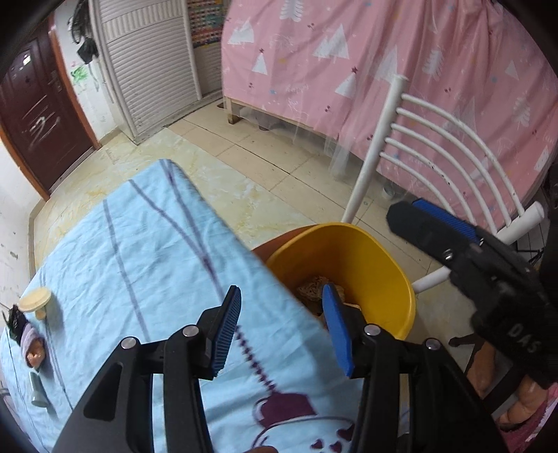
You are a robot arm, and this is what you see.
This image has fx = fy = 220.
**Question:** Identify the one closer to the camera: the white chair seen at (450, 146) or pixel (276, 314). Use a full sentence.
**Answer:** Checking the white chair seen at (450, 146) against pixel (276, 314), the one with less depth is pixel (276, 314).

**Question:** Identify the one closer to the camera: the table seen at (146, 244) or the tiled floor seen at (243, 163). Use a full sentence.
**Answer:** Checking the table seen at (146, 244) against the tiled floor seen at (243, 163), the one with less depth is the table.

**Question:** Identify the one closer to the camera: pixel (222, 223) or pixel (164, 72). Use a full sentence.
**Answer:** Checking pixel (222, 223) against pixel (164, 72), the one with less depth is pixel (222, 223).

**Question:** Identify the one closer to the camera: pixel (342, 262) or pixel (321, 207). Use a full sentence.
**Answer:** Checking pixel (342, 262) against pixel (321, 207), the one with less depth is pixel (342, 262).

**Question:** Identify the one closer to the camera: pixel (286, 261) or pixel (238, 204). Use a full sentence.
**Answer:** Checking pixel (286, 261) against pixel (238, 204), the one with less depth is pixel (286, 261).

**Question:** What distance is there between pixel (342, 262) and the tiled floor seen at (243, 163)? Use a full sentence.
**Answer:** A straight line from pixel (342, 262) to the tiled floor seen at (243, 163) would be 111.2cm long.

